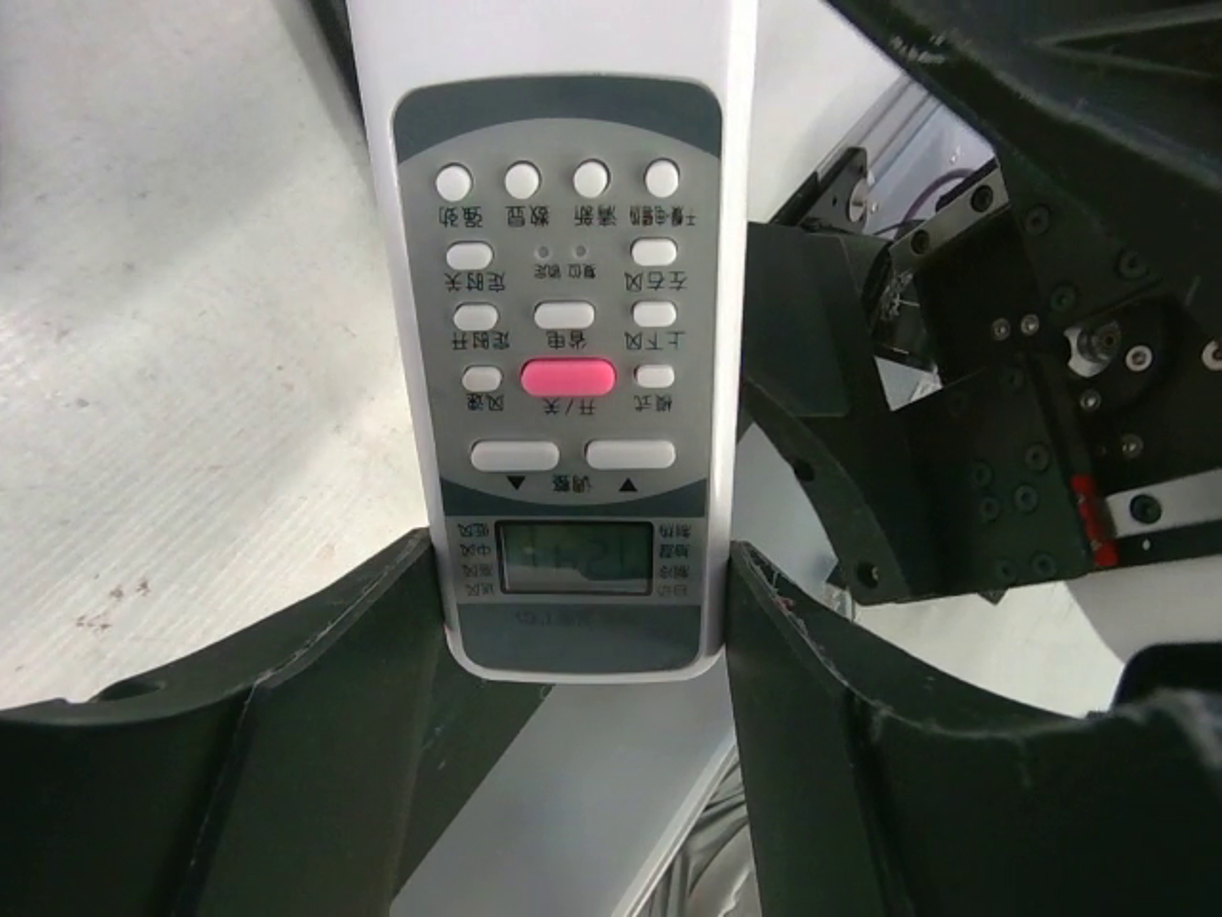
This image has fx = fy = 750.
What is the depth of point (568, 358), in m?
0.116
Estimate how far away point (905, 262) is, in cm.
19.4
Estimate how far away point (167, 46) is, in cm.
19.2
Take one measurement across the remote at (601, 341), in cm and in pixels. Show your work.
Real span ~ 5.2 cm
Opposite edges: (401, 341), (737, 341)
Span in the image = 737 - 401 = 336 px
